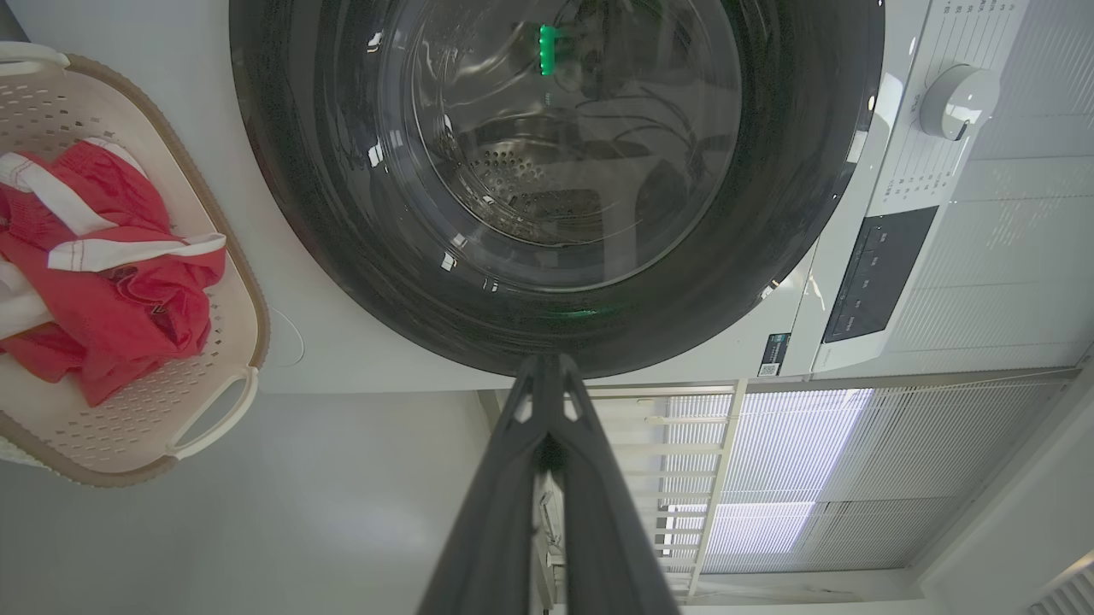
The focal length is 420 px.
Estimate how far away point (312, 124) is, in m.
0.312
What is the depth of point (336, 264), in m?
0.370
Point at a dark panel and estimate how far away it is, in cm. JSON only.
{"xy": [881, 272], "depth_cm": 39.6}
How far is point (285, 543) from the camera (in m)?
0.637
